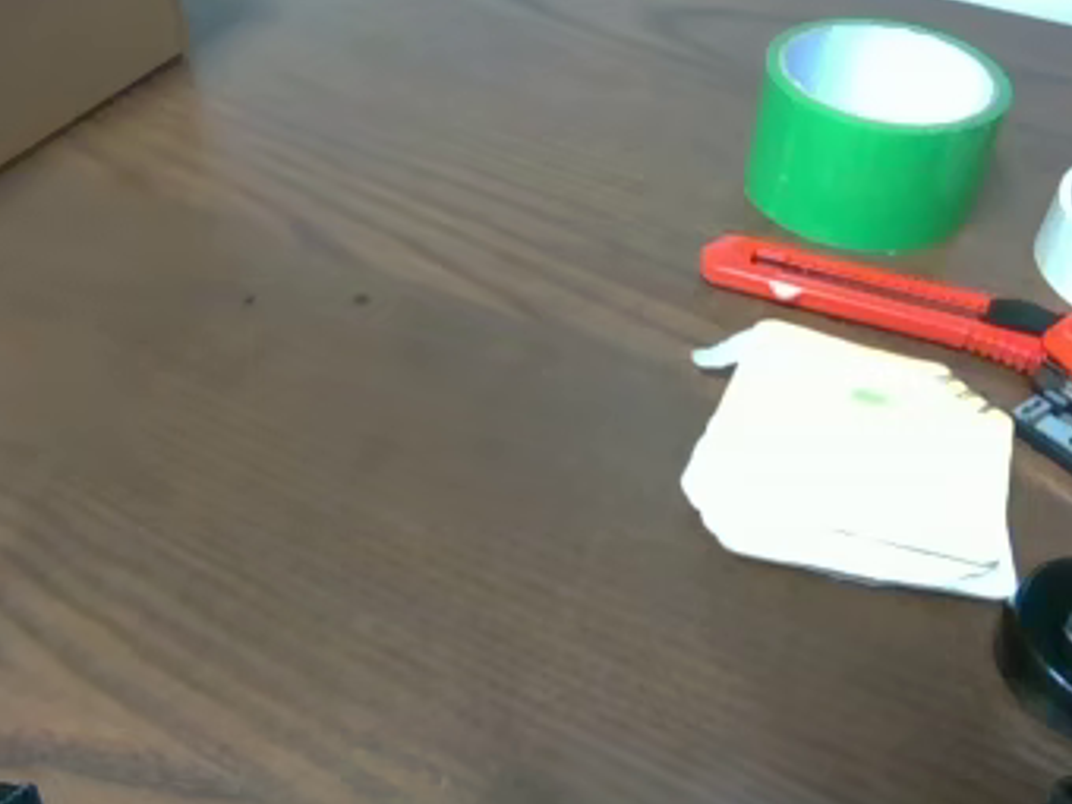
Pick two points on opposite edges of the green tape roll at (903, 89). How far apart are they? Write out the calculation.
True span ≈ 7.8 cm
Opposite edges: (760, 117), (984, 155)
Span in the image = √((984 − 760)² + (155 − 117)²) = 227 px
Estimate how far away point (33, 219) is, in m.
0.375
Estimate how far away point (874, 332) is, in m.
0.346
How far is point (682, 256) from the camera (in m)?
0.373
